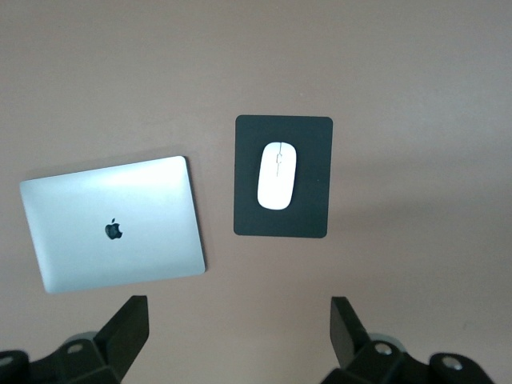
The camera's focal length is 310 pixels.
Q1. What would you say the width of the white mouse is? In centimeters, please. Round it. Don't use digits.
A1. Six centimetres.

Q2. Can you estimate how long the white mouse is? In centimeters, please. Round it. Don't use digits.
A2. Eleven centimetres.

